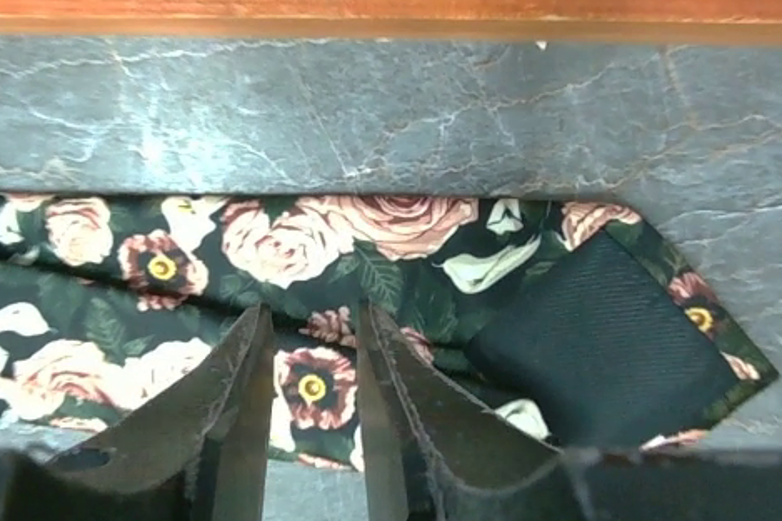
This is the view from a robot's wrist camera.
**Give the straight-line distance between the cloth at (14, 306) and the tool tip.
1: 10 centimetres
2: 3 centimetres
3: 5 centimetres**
1

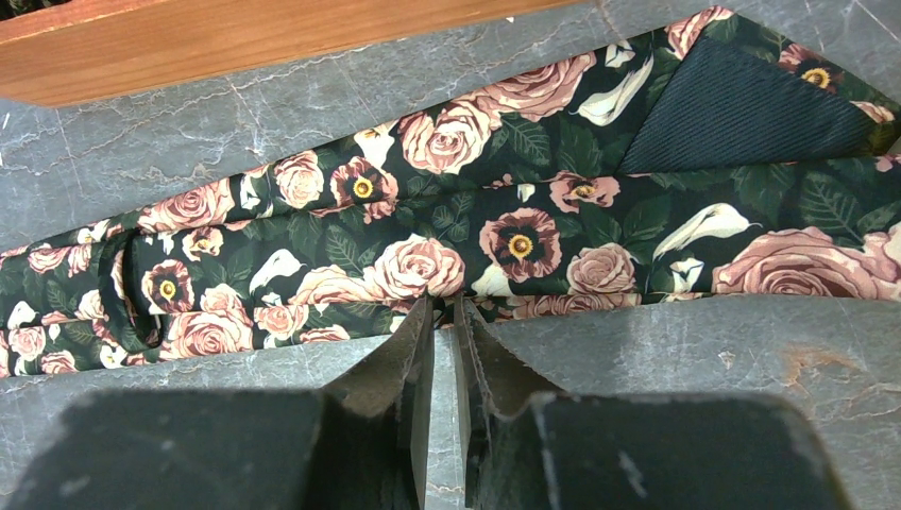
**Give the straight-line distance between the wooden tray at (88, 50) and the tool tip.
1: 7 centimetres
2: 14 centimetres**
2

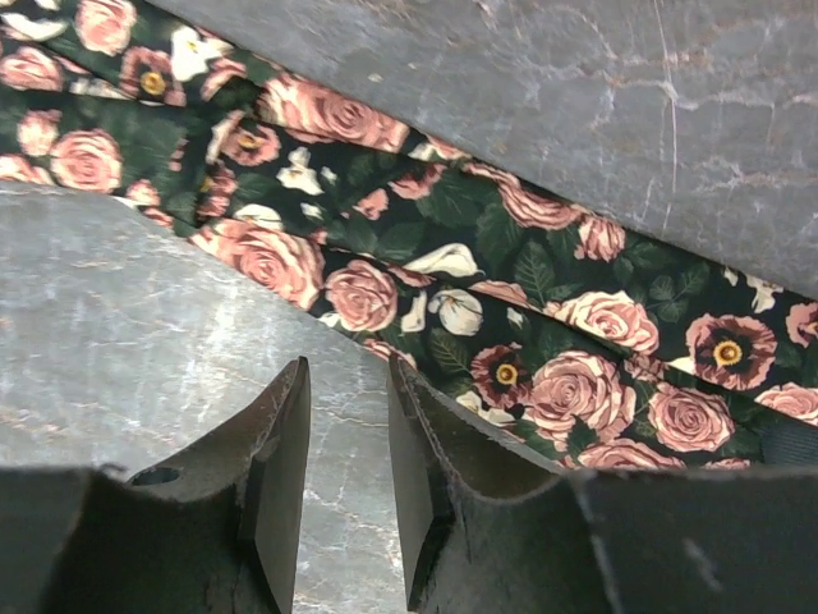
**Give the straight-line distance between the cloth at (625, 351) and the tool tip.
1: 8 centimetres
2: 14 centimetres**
1

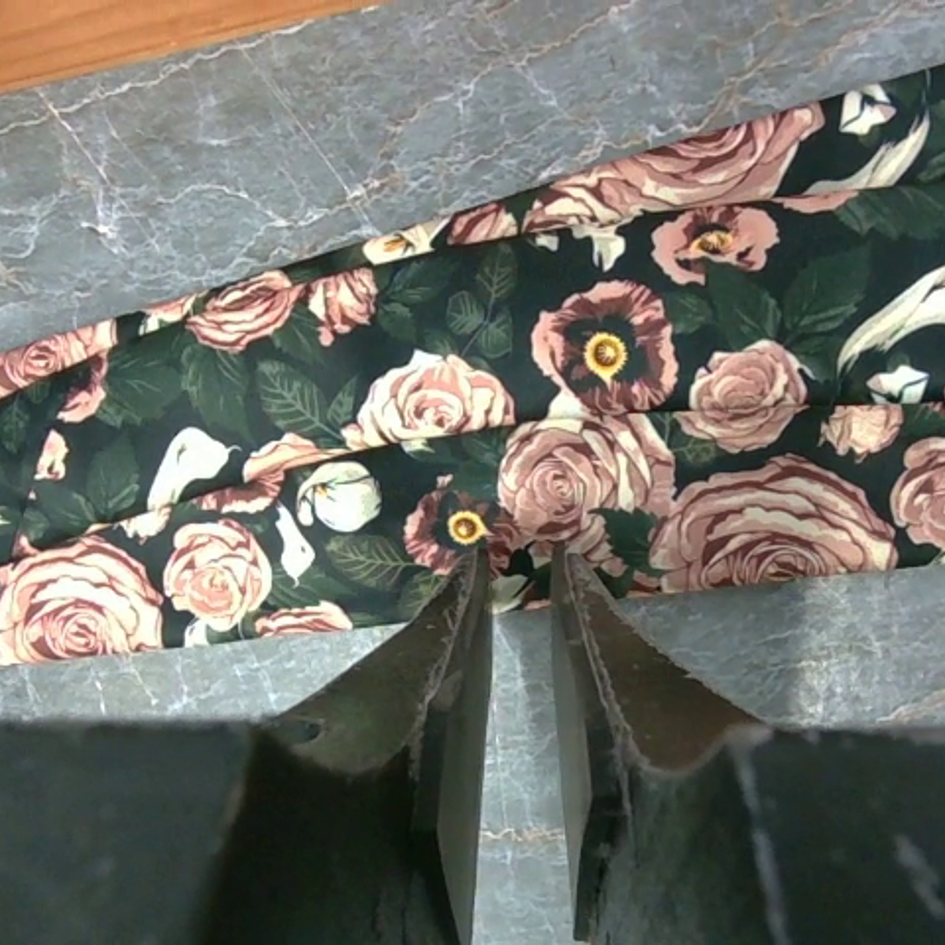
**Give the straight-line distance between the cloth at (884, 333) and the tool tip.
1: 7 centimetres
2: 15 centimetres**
1

